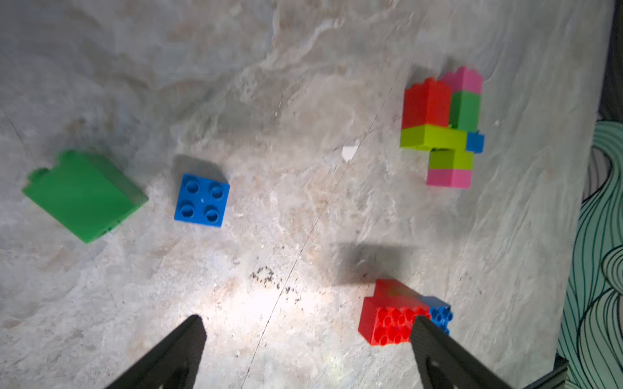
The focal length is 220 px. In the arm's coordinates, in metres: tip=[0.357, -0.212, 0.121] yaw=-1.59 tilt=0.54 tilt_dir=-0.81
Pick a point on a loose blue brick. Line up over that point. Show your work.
Loose blue brick: pixel (201, 200)
Spot straight below the gripper: (259, 246)
Offset right in the image ≈ -0.044 m
Offset up in the image ≈ 0.043 m
Image right, in the arm's axes = (cos(yaw), sin(yaw)) = (cos(-1.59), sin(-1.59)) = (-0.019, -1.000)
Image up, in the arm's axes = (-sin(yaw), cos(yaw)) = (1.000, -0.019)
Move = offset right · image right + offset up · image up = -0.044 · (-0.019, -1.000) + 0.043 · (1.000, -0.019) = (0.044, 0.043) m
Goal = tip + move = (0.357, -0.212) + (0.044, 0.043) = (0.401, -0.169) m
Length of the move = √(0.044² + 0.043²) = 0.062 m
Already lined up (within 0.02 m)? 0.062 ≥ 0.02, so no
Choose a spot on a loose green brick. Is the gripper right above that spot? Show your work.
Loose green brick: pixel (84, 195)
Spot straight below the gripper: (259, 246)
Offset right in the image ≈ -0.104 m
Offset up in the image ≈ 0.050 m
Image right, in the arm's axes = (cos(yaw), sin(yaw)) = (cos(-1.59), sin(-1.59)) = (-0.019, -1.000)
Image up, in the arm's axes = (-sin(yaw), cos(yaw)) = (1.000, -0.019)
Move = offset right · image right + offset up · image up = -0.104 · (-0.019, -1.000) + 0.050 · (1.000, -0.019) = (0.052, 0.103) m
Goal = tip + move = (0.357, -0.212) + (0.052, 0.103) = (0.409, -0.109) m
Length of the move = √(0.052² + 0.103²) = 0.115 m
Lined up (within 0.02 m)? 0.115 ≥ 0.02, so no
